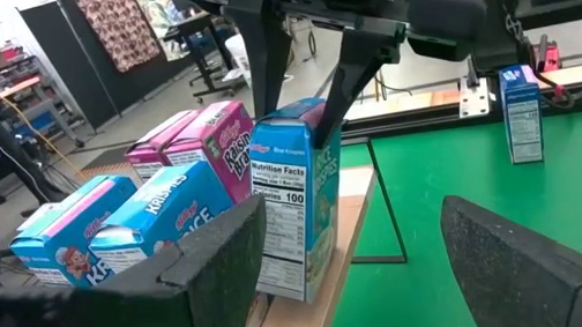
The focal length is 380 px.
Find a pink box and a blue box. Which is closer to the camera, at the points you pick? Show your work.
Pink box: at (214, 140), depth ≈ 29.5 cm
Blue box: at (519, 83), depth ≈ 49.3 cm
Compare the depths: 29.5 < 49.3
Answer: pink box
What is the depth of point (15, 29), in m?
4.30
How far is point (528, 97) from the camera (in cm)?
48.9
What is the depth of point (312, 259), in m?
0.25
